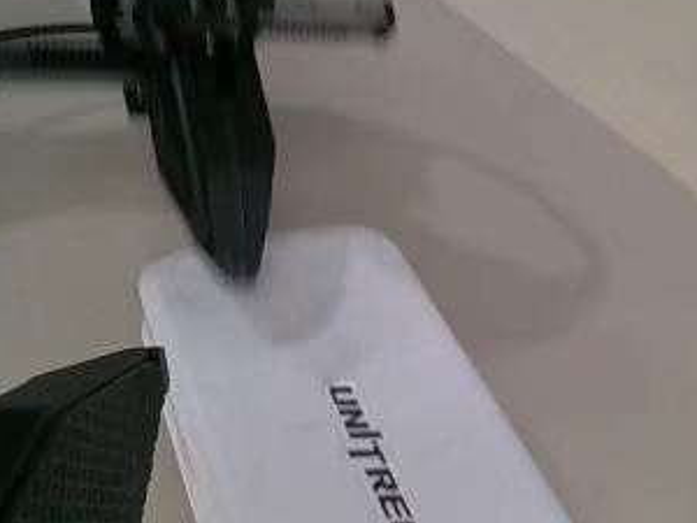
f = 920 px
Does the gap between the lens and point [207, 486] exceed 0.51 metres?

No.

how far away is point [354, 507] from point [561, 273]
Measure in meters.

About 0.146 metres.

What's the depth to point [354, 507] in meters?

About 0.250 metres.

is the camera less than 0.1 metres away from point [233, 368]

No.

i need the depth for point [382, 391]
Measure in meters.

About 0.280 metres.

Point [207, 305] or point [89, 368], farther from camera?

Point [207, 305].

